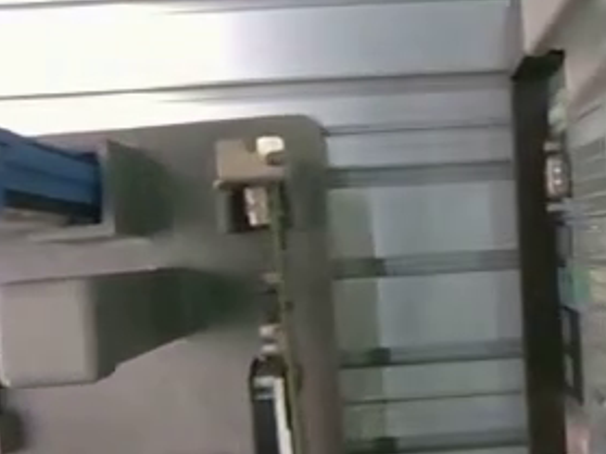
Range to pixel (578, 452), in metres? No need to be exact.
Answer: about 0.33 metres
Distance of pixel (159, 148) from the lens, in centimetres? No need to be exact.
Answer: about 38 centimetres
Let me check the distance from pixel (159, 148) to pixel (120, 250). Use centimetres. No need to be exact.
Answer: about 5 centimetres
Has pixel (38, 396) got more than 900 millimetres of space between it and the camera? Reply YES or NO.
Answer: NO
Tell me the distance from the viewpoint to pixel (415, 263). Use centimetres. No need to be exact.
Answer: about 38 centimetres
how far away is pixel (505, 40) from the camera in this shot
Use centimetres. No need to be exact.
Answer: about 37 centimetres
